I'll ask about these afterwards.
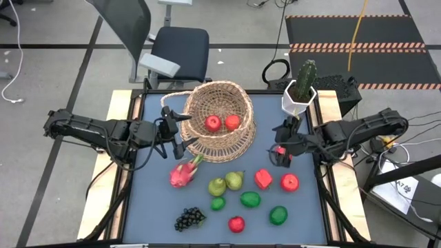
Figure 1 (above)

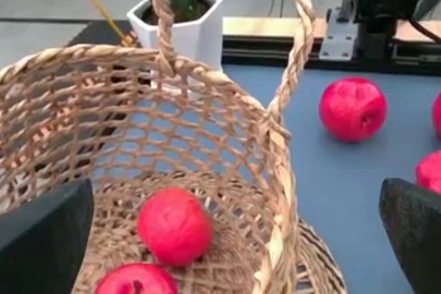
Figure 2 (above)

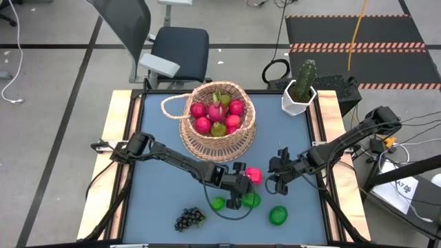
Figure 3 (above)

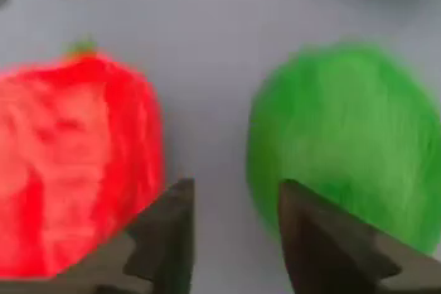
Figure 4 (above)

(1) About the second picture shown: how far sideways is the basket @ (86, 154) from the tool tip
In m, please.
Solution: For the basket @ (86, 154): 0.141 metres to the left.
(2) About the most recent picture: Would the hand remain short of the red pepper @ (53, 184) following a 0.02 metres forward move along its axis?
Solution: Nope
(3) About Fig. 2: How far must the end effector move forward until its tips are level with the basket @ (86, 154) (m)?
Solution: 0.328 metres along the approach axis.
